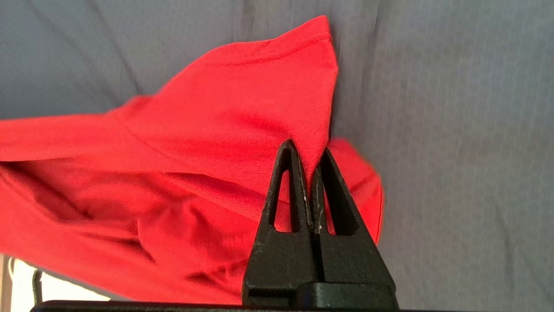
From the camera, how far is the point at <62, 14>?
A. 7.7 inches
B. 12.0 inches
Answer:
B
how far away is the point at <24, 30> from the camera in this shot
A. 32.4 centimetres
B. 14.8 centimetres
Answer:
A
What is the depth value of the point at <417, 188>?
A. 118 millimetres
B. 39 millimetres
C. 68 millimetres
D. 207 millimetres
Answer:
D
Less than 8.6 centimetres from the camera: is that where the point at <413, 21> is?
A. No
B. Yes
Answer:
A
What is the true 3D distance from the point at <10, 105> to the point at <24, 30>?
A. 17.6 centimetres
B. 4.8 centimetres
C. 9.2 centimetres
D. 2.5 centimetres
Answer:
C
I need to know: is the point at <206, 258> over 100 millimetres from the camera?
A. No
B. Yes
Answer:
B
